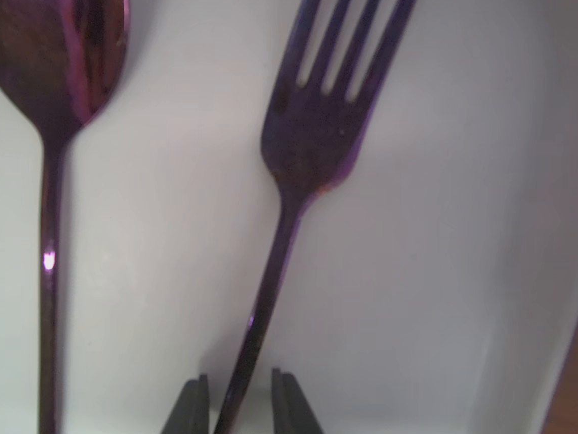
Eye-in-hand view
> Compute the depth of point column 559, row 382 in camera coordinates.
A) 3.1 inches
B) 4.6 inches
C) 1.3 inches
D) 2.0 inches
B)
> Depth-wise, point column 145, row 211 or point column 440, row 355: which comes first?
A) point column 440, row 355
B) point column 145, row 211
B)
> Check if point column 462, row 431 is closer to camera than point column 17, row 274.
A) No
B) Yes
A)
